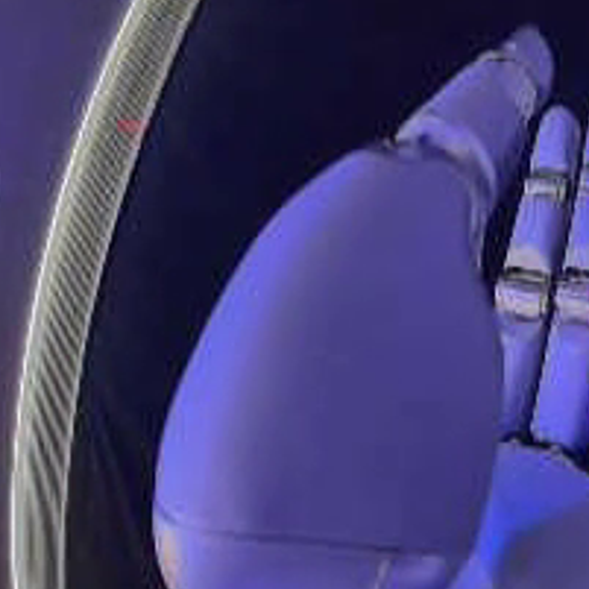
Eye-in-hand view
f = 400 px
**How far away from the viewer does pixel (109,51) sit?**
127 centimetres

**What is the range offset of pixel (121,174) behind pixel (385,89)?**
56 centimetres

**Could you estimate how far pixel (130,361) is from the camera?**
122 centimetres

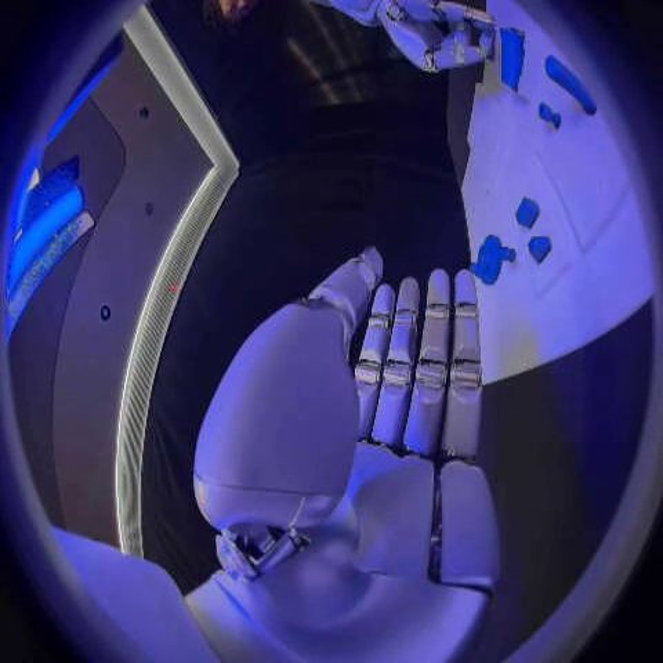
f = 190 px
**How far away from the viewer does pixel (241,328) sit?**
87 centimetres

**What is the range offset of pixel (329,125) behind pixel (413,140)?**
16 centimetres

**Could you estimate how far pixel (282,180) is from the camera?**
116 centimetres

